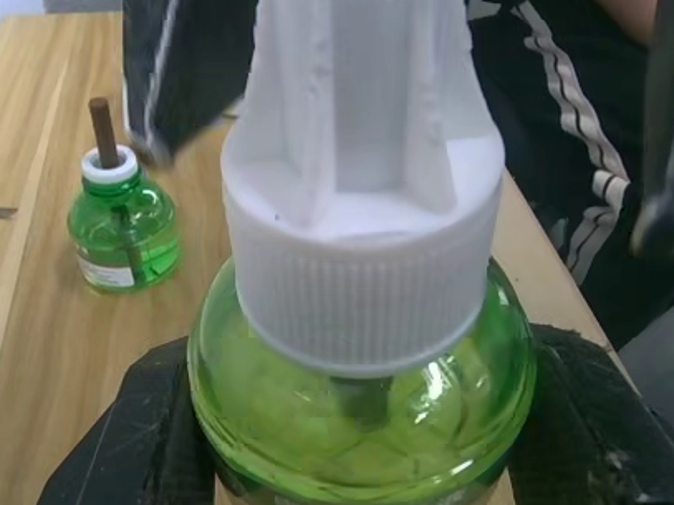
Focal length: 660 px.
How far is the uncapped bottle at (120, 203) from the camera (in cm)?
26.2
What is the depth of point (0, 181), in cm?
32.6
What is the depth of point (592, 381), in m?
0.074
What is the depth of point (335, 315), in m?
0.061
